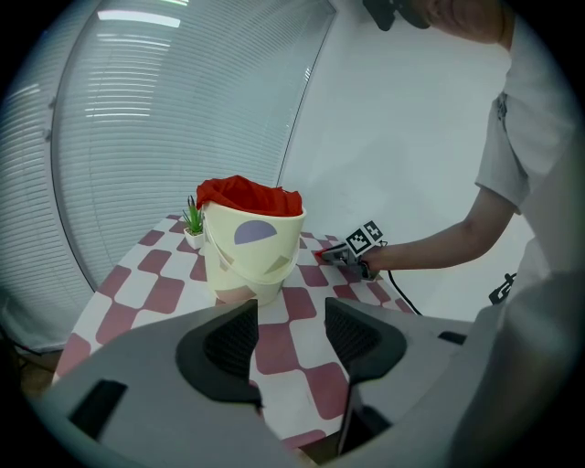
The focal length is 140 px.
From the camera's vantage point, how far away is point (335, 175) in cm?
83.3

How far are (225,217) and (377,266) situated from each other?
39.1cm

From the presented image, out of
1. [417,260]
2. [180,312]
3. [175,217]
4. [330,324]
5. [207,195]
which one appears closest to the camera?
[330,324]

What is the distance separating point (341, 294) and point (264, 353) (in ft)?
0.788

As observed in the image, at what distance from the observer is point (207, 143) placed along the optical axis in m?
0.455

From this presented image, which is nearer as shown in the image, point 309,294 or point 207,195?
point 207,195

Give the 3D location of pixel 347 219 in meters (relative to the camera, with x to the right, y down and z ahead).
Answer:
(0.346, -0.089, 0.841)

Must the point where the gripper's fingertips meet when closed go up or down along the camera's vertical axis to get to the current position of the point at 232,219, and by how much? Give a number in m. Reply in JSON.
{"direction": "up", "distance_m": 0.070}

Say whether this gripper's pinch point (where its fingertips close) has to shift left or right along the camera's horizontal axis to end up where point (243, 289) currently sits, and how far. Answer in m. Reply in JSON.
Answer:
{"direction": "left", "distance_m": 0.088}

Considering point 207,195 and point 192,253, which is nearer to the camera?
point 207,195

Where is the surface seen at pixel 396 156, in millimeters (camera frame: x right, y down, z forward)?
(541, -406, 571)

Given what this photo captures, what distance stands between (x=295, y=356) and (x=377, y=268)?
0.310 m

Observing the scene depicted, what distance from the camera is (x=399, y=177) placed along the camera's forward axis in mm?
587

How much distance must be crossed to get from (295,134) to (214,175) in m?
0.517

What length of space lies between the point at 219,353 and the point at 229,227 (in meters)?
0.140

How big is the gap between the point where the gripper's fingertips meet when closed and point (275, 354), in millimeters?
153

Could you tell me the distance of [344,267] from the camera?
1.513 feet

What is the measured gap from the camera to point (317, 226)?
3.291 ft

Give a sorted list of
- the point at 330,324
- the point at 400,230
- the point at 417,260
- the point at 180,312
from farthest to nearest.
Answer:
1. the point at 400,230
2. the point at 417,260
3. the point at 180,312
4. the point at 330,324

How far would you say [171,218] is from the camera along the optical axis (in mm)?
413

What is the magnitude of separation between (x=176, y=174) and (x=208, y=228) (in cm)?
49.0

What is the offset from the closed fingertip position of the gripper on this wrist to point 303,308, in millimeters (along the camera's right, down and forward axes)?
(12, 105, 160)

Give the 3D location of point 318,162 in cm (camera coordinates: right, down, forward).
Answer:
(17.3, -49.5, 88.2)

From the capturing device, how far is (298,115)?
0.648 m

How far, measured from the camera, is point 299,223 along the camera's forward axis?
0.205 meters

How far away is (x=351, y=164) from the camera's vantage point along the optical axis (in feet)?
2.443

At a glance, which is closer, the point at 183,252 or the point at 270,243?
the point at 270,243
